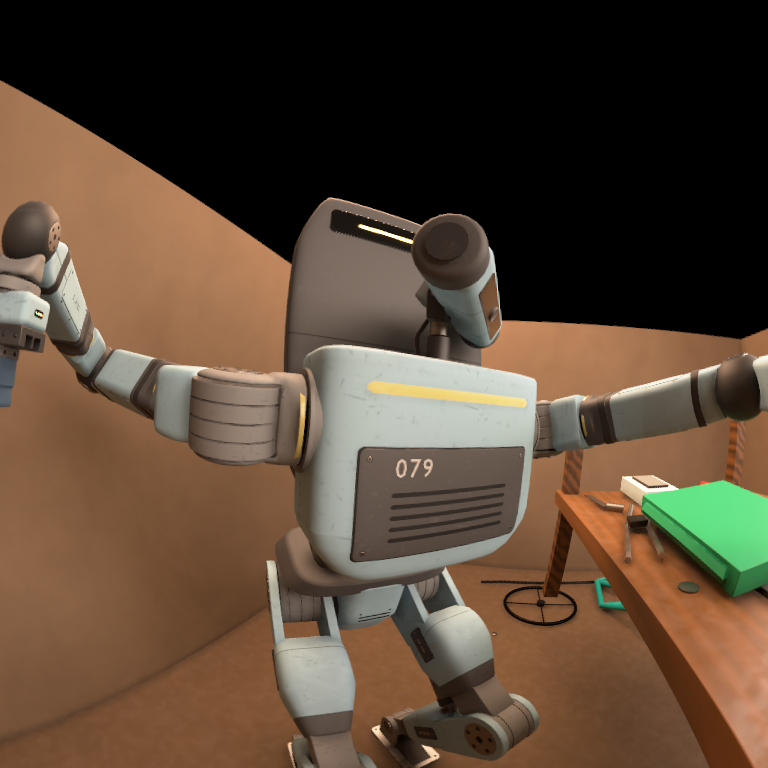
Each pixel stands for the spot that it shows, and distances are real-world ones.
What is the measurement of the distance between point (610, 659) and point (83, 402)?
2228 mm

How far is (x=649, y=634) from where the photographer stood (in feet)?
0.870

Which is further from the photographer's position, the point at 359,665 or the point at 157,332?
the point at 359,665

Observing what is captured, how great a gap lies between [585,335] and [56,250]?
2567 millimetres

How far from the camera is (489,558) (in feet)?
6.865

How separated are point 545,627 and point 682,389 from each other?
1605 mm

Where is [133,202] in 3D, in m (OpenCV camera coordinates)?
(-0.775, -0.561, 0.708)

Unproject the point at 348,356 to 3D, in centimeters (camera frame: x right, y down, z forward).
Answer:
(-4.1, -3.2, 37.7)

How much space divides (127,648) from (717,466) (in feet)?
11.664

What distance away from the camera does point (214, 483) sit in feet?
3.761

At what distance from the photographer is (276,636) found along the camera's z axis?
47.0 cm

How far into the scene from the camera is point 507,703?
1.373 feet

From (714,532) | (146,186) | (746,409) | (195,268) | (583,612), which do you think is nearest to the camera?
(746,409)

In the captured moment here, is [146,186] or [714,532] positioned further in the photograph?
[146,186]

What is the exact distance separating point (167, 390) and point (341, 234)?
425 mm

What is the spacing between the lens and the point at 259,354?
1401 millimetres

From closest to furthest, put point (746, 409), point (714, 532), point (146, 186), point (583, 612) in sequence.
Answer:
point (746, 409), point (714, 532), point (146, 186), point (583, 612)

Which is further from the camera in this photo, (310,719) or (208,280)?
(208,280)

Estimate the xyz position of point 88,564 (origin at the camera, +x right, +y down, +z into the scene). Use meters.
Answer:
(-0.866, 0.529, 0.589)

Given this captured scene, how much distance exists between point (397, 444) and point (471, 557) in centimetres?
24.3

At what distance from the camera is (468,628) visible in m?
0.554

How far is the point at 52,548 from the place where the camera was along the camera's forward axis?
0.489 metres

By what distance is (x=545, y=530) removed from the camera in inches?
78.34
